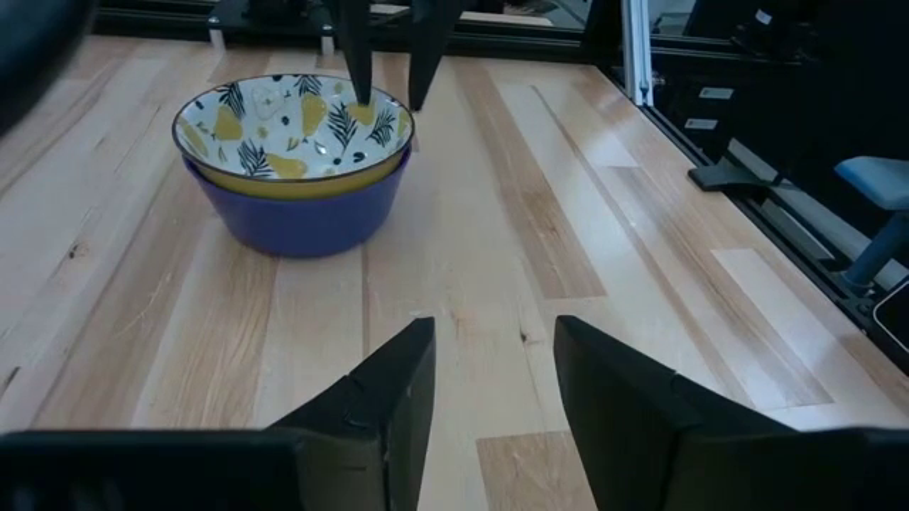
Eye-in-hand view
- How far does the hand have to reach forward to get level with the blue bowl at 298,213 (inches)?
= 4.6
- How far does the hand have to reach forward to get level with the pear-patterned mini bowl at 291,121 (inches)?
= 7.6
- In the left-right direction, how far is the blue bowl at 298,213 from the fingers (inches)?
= left 3.4
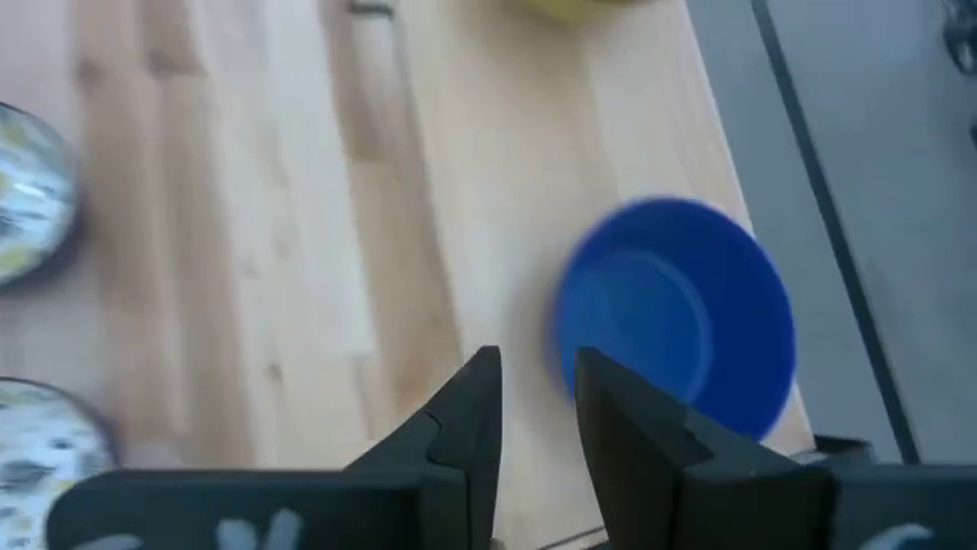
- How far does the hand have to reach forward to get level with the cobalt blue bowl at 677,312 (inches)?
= 6.3
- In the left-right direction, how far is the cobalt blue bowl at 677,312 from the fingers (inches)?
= right 3.7
